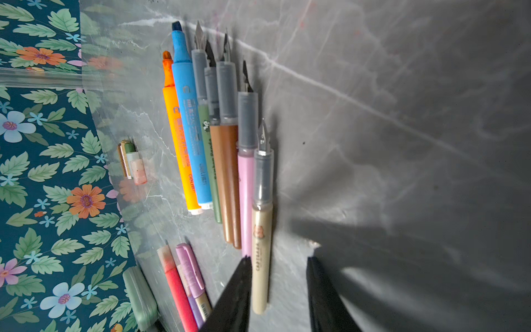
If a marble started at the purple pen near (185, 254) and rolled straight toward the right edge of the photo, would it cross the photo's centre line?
yes
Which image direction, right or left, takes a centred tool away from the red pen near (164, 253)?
right
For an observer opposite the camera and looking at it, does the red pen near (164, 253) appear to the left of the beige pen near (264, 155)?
no
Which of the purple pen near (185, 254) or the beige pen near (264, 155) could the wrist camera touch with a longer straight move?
the purple pen
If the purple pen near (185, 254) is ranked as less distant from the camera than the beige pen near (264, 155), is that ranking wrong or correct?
wrong
